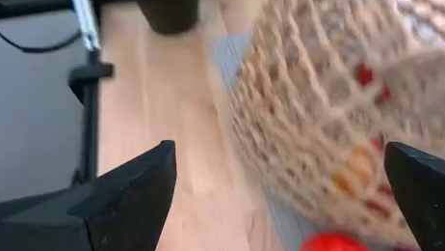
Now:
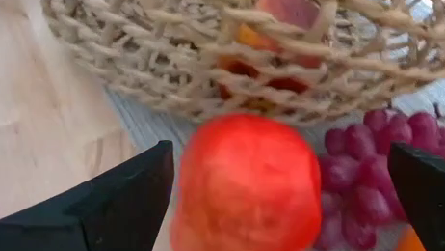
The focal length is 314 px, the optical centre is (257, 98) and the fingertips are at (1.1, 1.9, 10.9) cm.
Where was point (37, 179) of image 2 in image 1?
[221, 231]
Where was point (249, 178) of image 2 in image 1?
out of view
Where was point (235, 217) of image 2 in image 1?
out of view
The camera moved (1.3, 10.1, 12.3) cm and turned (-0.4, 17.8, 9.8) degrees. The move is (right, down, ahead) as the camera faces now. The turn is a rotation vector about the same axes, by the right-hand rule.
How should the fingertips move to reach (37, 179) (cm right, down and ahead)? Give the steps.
In image 1: (221, 231)
Lens distortion: small
Without the rotation = (221, 231) rotated by (0.4, -17.8, -9.8) degrees = (142, 252)
Shift in x = 142 - 37 = 105 px
Pixels from centre = 142 - 257 = -115 px
Depth = (focal length × move right - pixels from centre × move ahead) / shift = (314 × 1.3 - (-115) × 12.3) / 105 = (408.2 - (-1414.5)) / 105 = 1822.7 / 105 = 17.4 cm
Right of the camera ≈ -12.4 cm
Down from the camera ≈ 4.5 cm
From the fingertips = (right, down, depth) - fingertips = (-12.4, 4.5, 17.4) - (1.1, 1.9, 10.9) = (-13.5, 2.6, 6.5) cm
If I closed now, would that point be between the fingertips? no
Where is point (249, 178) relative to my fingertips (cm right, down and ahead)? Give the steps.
In image 1: out of view, so can't triangulate
Estimated depth ≈ 11.3 cm
Right of the camera = (x - centre x) × depth / focal length = (249 - 257) × 11.3 / 314 = -0.3 cm
Down from the camera = (y - centre y) × depth / focal length = (178 - 98) × 11.3 / 314 = 2.9 cm
From the fingertips = (right, down, depth) - fingertips = (-0.3, 2.9, 11.3) - (1.1, 1.9, 10.9) = (-1.4, 1.0, 0.4) cm
If I closed now, would that point be between the fingertips? maybe
